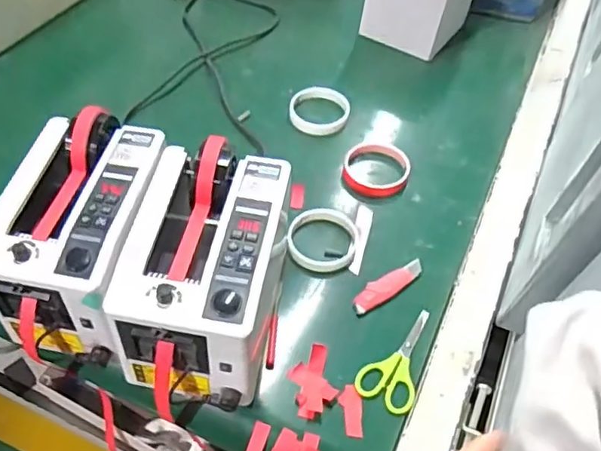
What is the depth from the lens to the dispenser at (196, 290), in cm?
59.0
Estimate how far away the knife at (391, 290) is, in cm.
66.5
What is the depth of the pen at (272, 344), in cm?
63.3
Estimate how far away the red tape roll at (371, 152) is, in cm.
75.6
